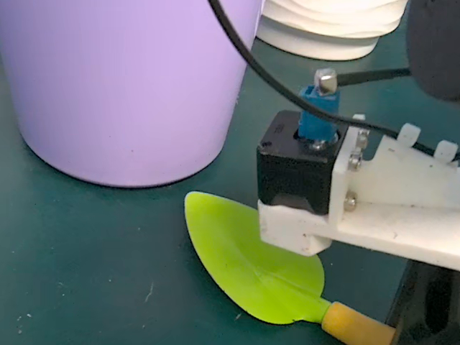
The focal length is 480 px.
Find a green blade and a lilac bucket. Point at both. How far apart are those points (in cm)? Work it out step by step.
Green blade: pixel (267, 278), depth ≈ 26.5 cm
Lilac bucket: pixel (123, 62), depth ≈ 25.8 cm
Difference across the image ≈ 13.4 cm
Depth difference = 26.5 - 25.8 = 0.7 cm
Straight-line distance = √(difference across the image² + depth difference²) = √(13.4² + 0.7²) = 13.4 cm
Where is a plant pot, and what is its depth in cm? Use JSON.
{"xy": [339, 3], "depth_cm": 47.2}
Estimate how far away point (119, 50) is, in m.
0.253
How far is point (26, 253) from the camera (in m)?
0.268
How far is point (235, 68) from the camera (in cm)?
29.9
